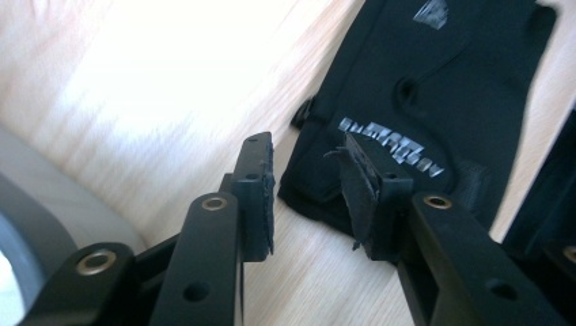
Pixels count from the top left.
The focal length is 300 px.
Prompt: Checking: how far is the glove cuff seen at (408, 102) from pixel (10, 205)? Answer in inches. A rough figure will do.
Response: 6 inches

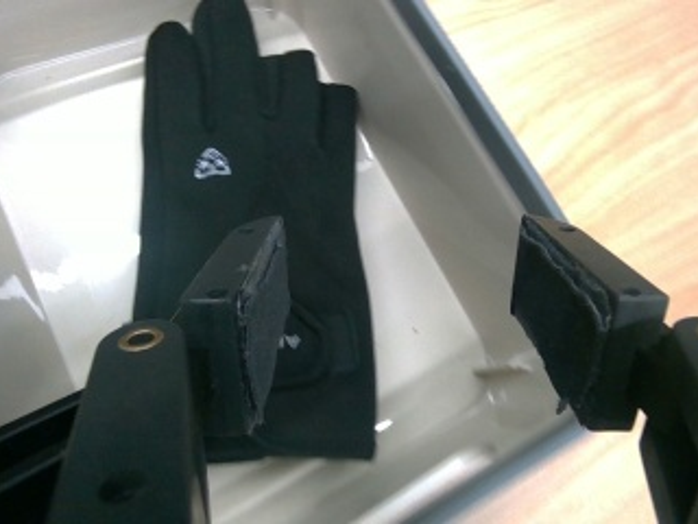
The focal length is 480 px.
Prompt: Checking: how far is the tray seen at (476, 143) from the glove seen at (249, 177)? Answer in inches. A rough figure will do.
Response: 4 inches

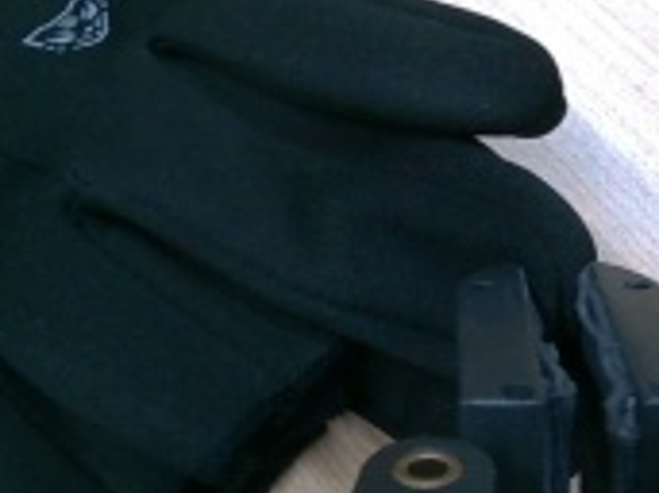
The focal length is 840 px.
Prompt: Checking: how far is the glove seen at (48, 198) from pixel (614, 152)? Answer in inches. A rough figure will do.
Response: 4 inches

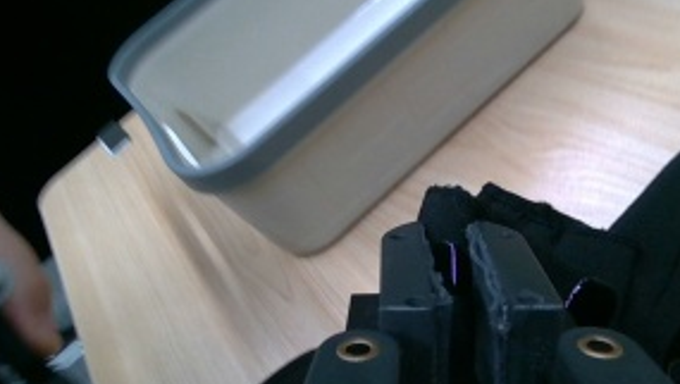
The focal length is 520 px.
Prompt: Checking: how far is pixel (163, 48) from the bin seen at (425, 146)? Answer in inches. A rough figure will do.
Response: 8 inches

